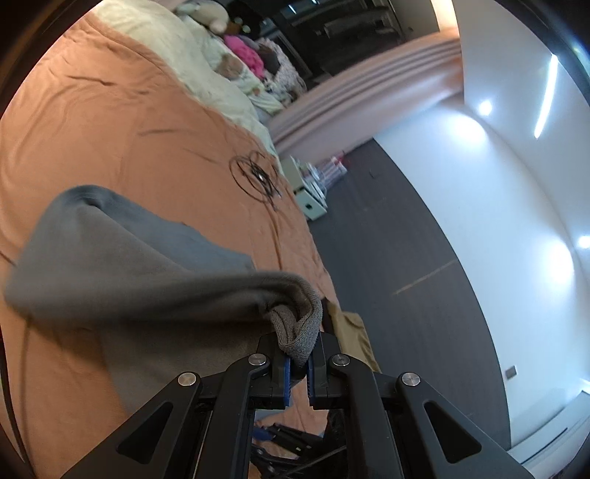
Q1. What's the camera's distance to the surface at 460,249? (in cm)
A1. 133.1 centimetres

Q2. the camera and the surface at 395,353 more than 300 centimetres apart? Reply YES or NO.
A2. NO

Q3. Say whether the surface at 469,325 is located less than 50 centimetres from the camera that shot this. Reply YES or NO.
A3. NO

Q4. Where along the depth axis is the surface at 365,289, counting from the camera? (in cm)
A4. 163.3 centimetres

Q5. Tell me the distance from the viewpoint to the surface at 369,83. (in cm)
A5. 124.3 centimetres

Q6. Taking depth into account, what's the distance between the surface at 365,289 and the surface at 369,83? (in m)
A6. 1.551 metres

